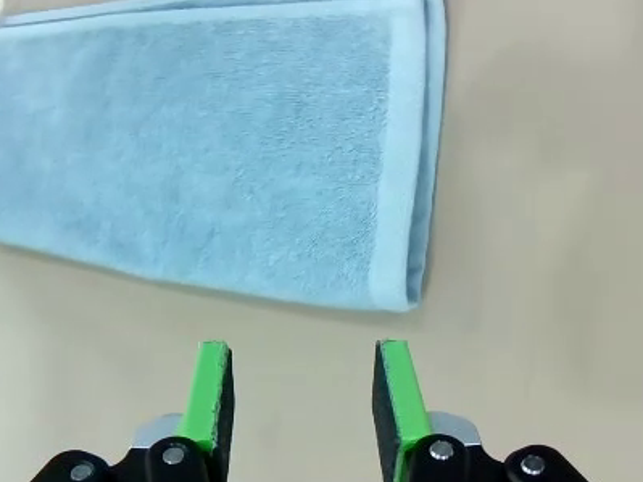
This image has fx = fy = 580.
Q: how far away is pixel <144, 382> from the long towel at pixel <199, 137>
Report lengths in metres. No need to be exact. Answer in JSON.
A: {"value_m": 0.17}
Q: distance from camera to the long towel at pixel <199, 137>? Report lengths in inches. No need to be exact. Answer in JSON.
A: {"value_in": 13}
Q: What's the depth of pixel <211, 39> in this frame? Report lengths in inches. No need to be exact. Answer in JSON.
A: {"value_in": 13}
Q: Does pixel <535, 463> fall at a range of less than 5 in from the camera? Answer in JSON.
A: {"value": true}
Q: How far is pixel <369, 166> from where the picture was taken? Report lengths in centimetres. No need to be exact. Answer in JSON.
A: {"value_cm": 29}
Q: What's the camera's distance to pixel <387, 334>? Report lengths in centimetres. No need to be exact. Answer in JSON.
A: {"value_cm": 30}
